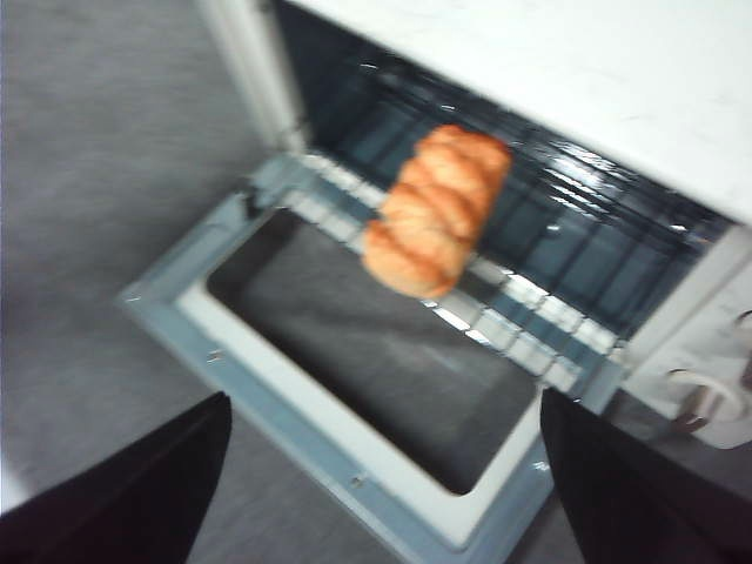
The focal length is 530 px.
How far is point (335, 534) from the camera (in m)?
0.322
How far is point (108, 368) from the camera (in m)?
0.379
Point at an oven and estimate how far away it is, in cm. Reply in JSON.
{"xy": [604, 282], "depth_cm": 36.7}
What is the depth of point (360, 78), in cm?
39.8
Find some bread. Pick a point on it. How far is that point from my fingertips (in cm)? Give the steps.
Where the fingertips would meet: pixel (389, 407), depth ≈ 12.3 cm
Bread: pixel (435, 210), depth ≈ 27.9 cm
Ahead = object depth - fingertip depth = 27.9 - 12.3 = 15.6 cm
Right of the fingertips ≈ 2.5 cm
Down from the fingertips ≈ -6.6 cm
Distance = sqrt(ahead^2 + right^2 + down^2) = sqrt(15.6^2 + 2.5^2 + (-6.6)^2) = 17.1 cm
